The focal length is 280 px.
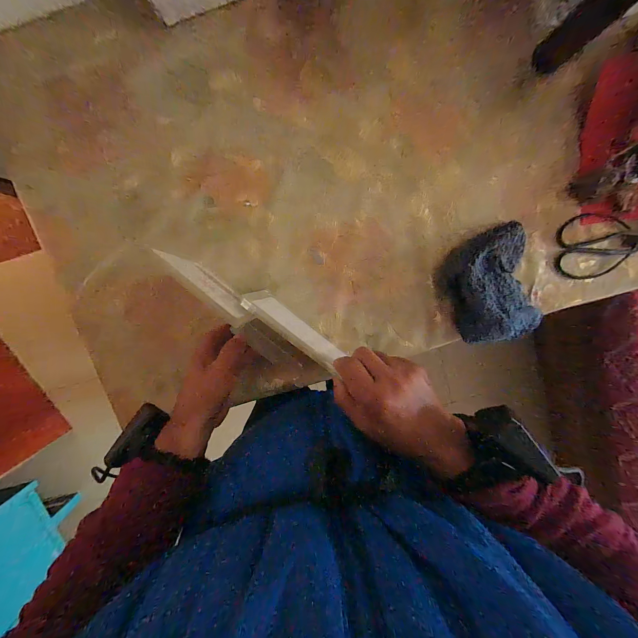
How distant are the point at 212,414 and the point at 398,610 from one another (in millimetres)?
254

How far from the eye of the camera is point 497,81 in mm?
386

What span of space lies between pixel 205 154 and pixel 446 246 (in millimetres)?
377

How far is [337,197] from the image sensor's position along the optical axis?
407 mm

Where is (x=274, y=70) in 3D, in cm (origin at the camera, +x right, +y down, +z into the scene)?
(-6.0, -33.8, 37.7)

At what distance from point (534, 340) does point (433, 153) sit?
3.712 ft

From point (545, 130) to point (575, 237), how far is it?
0.161 m

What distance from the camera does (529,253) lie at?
16.51 inches

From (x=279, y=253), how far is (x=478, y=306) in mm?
295

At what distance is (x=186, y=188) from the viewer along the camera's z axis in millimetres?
405

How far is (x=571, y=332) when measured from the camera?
102.6 cm

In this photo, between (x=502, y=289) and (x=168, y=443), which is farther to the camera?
(x=502, y=289)

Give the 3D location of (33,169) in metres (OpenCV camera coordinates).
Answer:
(-0.396, -0.207, 0.384)

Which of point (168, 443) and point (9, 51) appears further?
point (9, 51)

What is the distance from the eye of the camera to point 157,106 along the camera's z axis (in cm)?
38.6

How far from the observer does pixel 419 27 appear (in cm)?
38.0

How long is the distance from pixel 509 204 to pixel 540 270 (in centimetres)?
11.2

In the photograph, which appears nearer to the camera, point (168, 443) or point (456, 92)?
point (168, 443)

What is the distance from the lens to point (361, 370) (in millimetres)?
265

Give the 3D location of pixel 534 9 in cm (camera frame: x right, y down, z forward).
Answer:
(27.4, -39.3, 35.1)

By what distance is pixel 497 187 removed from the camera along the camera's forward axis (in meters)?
0.409
